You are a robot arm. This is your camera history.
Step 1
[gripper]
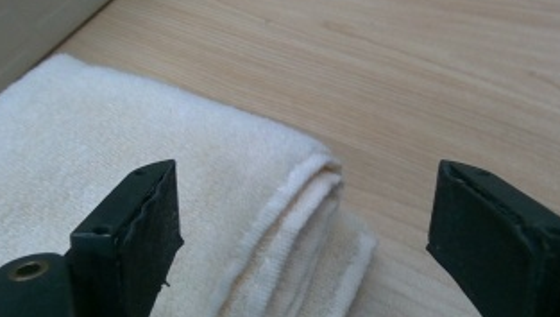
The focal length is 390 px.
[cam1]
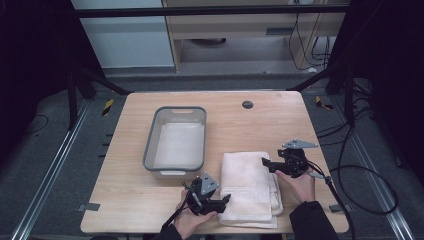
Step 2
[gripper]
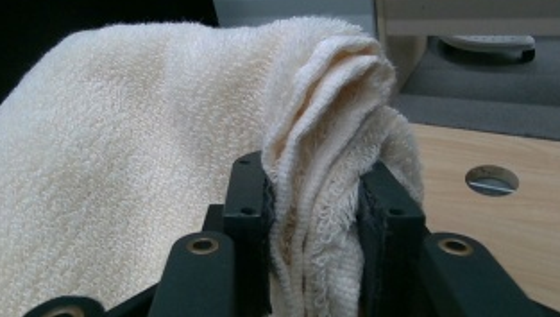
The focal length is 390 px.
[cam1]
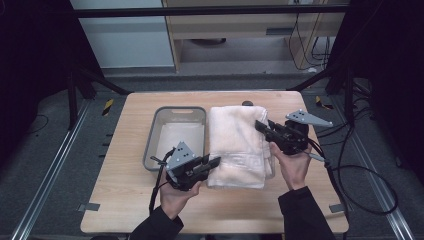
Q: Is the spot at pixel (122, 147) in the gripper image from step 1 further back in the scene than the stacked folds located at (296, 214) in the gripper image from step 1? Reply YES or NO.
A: YES.
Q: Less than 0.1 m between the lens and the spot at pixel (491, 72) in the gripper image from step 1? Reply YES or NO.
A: NO.
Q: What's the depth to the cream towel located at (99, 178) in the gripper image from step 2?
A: 0.135 m.
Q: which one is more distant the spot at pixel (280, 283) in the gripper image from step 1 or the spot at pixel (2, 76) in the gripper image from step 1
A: The spot at pixel (2, 76) in the gripper image from step 1.
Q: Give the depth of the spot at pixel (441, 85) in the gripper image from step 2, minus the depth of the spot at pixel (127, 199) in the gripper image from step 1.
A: 1.590 m.
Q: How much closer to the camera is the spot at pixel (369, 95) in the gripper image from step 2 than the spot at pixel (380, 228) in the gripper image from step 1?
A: 0.068 m.
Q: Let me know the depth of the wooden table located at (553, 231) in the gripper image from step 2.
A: 0.344 m.
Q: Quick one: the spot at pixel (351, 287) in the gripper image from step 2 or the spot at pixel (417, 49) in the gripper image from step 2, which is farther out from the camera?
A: The spot at pixel (417, 49) in the gripper image from step 2.
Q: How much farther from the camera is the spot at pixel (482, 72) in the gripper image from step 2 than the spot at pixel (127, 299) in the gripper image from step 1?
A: 1.605 m.
